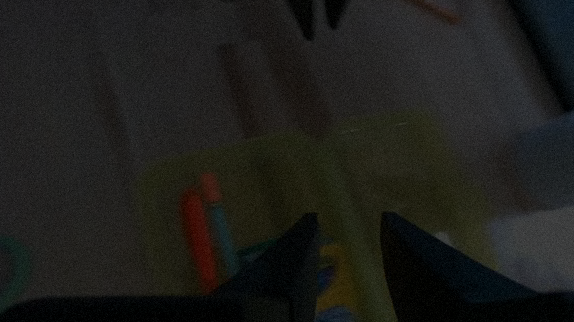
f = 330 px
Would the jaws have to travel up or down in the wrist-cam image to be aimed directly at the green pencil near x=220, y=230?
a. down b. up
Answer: a
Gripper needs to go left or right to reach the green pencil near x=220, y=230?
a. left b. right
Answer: a
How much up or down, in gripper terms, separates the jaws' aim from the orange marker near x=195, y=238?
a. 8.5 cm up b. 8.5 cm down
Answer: b
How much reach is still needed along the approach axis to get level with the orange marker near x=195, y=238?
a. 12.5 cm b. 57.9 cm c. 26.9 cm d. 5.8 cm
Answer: a
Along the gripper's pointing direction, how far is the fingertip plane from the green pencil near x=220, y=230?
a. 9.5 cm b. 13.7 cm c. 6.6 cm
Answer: b
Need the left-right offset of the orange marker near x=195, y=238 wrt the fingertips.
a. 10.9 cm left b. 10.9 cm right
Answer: a
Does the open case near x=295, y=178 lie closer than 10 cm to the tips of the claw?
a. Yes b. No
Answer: b
